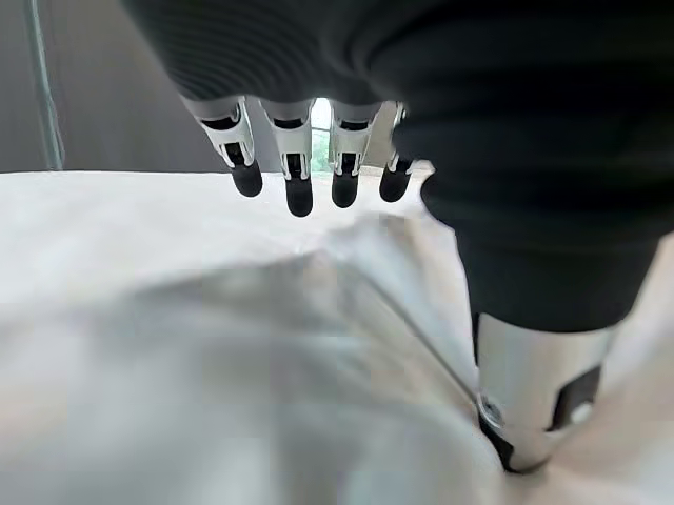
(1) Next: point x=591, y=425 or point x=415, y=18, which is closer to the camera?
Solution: Point x=415, y=18
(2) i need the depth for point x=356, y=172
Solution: 157 millimetres
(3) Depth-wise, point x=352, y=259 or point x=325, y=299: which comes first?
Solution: Point x=325, y=299
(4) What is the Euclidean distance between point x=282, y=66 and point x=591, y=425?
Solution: 132 millimetres
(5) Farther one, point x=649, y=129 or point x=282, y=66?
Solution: Point x=282, y=66
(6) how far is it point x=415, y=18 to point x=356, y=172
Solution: 111 millimetres
